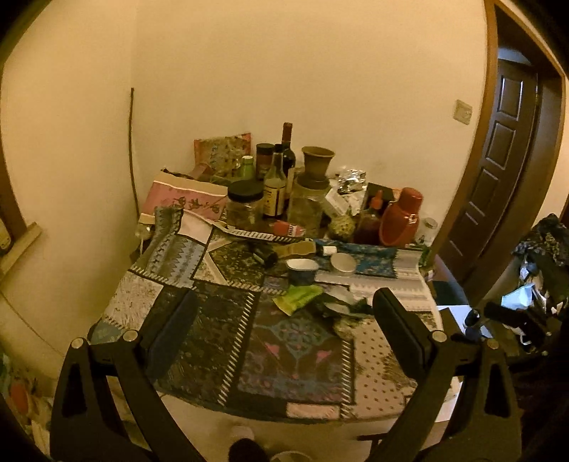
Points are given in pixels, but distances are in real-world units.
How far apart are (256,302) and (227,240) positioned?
0.187 meters

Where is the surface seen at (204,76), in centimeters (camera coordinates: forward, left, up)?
(60.7, 28.7, 55.0)

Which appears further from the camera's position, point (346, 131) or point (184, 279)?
point (346, 131)

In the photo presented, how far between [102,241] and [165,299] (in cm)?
63.3

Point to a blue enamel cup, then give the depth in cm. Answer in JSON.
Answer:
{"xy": [301, 270], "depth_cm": 43.0}

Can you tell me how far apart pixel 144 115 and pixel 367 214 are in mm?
939

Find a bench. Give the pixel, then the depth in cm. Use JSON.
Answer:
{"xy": [384, 377], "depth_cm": 29.4}

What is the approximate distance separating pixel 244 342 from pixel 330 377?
16.3 cm

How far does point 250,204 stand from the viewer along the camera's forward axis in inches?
19.58

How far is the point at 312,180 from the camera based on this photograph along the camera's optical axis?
52.6 centimetres

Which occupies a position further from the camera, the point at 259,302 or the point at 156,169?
the point at 156,169

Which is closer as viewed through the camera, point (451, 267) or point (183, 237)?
point (183, 237)

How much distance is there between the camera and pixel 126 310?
0.347m

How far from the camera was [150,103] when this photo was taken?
664 mm

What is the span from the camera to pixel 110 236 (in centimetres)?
75.6

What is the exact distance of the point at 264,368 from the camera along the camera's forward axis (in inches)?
12.22

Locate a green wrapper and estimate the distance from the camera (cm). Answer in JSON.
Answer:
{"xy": [297, 299], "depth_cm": 40.6}

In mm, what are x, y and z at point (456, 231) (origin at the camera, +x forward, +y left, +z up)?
(1451, -1479, -19)

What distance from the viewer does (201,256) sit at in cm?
49.8

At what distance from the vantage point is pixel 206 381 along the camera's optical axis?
0.276m
